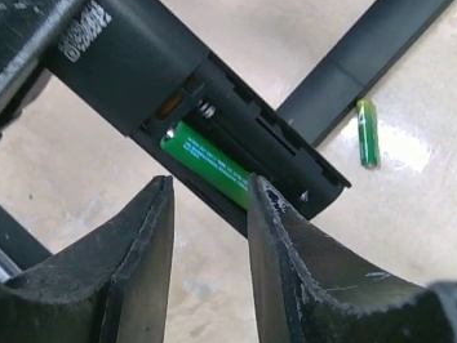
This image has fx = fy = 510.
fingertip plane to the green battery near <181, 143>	1.0cm.
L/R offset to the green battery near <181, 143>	Left by 0.8cm.
